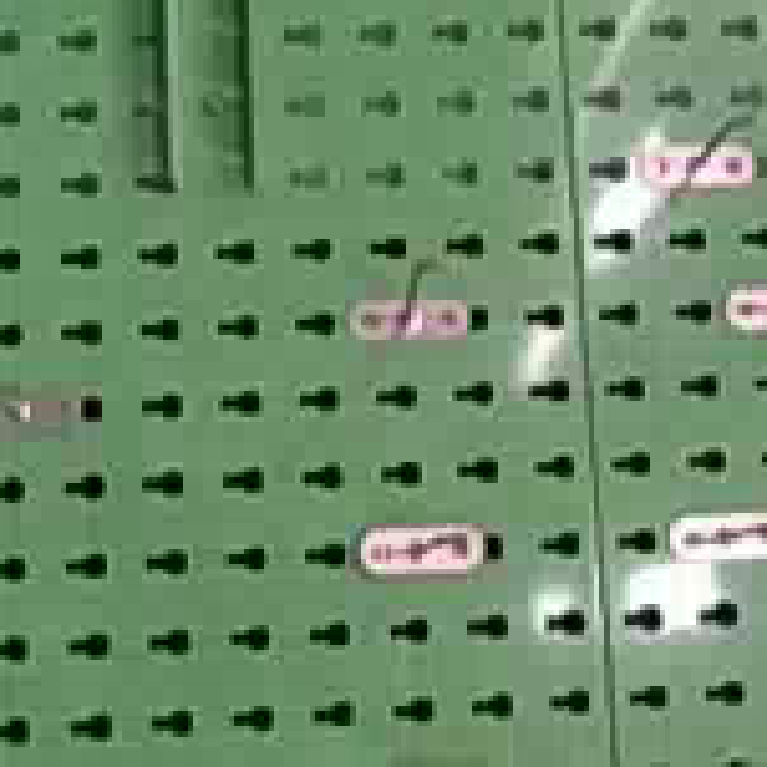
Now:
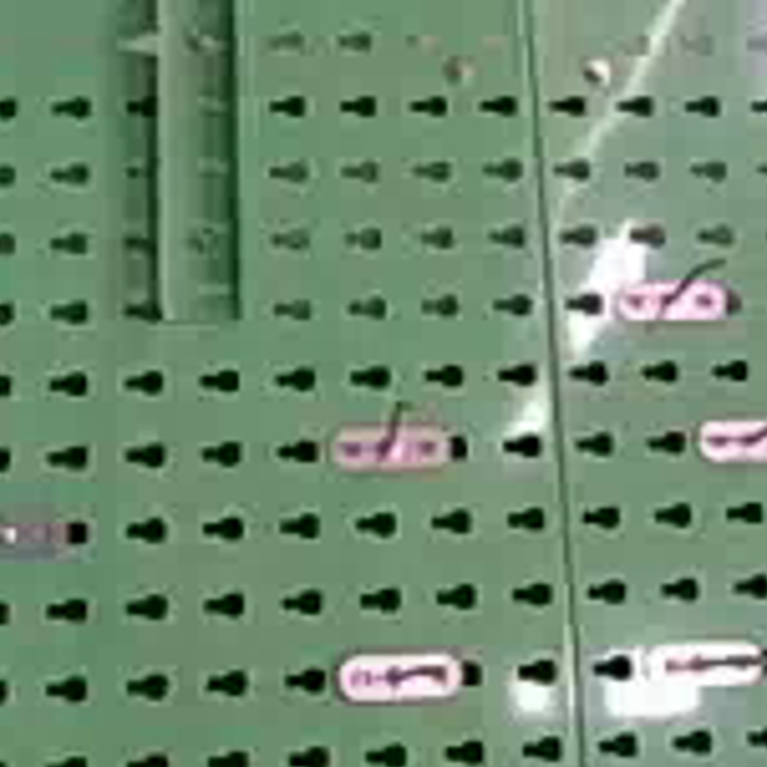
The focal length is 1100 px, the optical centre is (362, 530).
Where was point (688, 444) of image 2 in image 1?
[715, 313]
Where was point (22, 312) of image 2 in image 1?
[31, 184]
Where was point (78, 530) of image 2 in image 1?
[93, 406]
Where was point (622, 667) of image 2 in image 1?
[647, 541]
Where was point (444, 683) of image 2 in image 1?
[466, 556]
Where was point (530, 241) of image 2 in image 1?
[554, 104]
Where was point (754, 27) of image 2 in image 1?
out of view
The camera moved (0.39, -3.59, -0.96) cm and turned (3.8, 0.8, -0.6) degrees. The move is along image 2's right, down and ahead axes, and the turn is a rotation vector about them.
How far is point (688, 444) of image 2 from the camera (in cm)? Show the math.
Same point in image 1: (715, 313)
Lens distortion: small
Without the rotation = (715, 313) rotated by (-3.8, -0.8, 0.6) degrees = (696, 392)
Disparity in y = 392 − 444 = -52 px
Pixels from centre = 392 − 530 = -138 px
Depth = (focal length × move down − pixels from centre × move ahead) / disparity = (1100 × (-3.59) − (-138) × (-0.96)) / (-52) = (-3949 − 132.48) / (-52) = -4081.48 / (-52) = 78.5 cm
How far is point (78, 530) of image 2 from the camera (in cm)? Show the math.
Same point in image 1: (93, 406)
Lens distortion: small
Without the rotation = (93, 406) rotated by (-3.8, -0.8, 0.6) degrees = (79, 476)
Disparity in y = 476 − 530 = -54 px
Pixels from centre = 476 − 530 = -54 px
Depth = (focal length × move down − pixels from centre × move ahead) / disparity = (1100 × (-3.59) − (-54) × (-0.96)) / (-54) = (-3949 − 51.84) / (-54) = -4000.84 / (-54) = 74.1 cm
